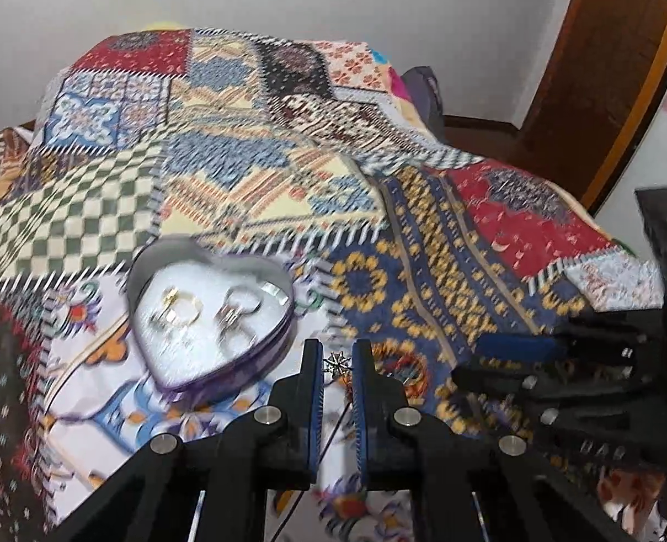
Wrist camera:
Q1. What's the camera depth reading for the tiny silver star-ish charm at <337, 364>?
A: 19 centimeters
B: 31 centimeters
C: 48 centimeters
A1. A: 19 centimeters

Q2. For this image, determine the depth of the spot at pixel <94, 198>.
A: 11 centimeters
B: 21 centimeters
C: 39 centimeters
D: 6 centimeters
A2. B: 21 centimeters

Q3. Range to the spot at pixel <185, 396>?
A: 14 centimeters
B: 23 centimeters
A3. A: 14 centimeters

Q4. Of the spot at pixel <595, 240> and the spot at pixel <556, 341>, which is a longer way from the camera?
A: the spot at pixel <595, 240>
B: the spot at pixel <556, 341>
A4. A: the spot at pixel <595, 240>

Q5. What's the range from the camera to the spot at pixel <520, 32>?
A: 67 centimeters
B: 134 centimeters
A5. B: 134 centimeters

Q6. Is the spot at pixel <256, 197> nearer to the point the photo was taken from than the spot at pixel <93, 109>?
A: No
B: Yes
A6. B: Yes

